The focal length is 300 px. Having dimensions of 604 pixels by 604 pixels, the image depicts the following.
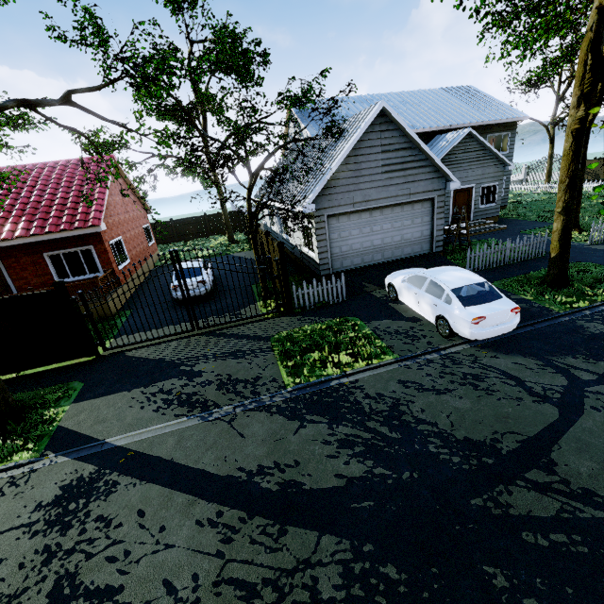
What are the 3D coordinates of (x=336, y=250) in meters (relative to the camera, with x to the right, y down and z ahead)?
(1.47, -2.20, 12.93)

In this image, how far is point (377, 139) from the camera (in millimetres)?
11711

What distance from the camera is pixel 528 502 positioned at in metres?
4.28

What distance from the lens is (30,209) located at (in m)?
13.4

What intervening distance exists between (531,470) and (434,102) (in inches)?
1003

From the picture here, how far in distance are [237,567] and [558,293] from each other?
1153 cm

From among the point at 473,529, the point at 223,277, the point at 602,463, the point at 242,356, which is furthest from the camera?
the point at 223,277

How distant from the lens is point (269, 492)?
16.2ft

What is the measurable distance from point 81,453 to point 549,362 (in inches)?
413

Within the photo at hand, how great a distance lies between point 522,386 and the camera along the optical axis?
6387 mm

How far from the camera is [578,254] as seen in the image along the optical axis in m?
13.0

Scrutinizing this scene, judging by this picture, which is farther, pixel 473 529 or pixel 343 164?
pixel 343 164

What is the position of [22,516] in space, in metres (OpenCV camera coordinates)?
(-4.74, 3.64, 5.12)

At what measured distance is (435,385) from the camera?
6766mm

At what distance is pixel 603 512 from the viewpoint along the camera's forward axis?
13.3ft

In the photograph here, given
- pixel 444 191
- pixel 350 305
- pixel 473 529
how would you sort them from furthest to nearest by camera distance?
pixel 444 191 > pixel 350 305 > pixel 473 529

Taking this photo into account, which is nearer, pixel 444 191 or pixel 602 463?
pixel 602 463

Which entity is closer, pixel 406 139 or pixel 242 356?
pixel 242 356

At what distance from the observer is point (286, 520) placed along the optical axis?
4484mm

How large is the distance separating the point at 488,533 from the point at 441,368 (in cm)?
372

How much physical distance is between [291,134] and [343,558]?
25.8 meters

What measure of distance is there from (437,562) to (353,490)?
53.5 inches

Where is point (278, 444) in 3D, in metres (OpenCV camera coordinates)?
(-0.45, 2.74, 5.82)
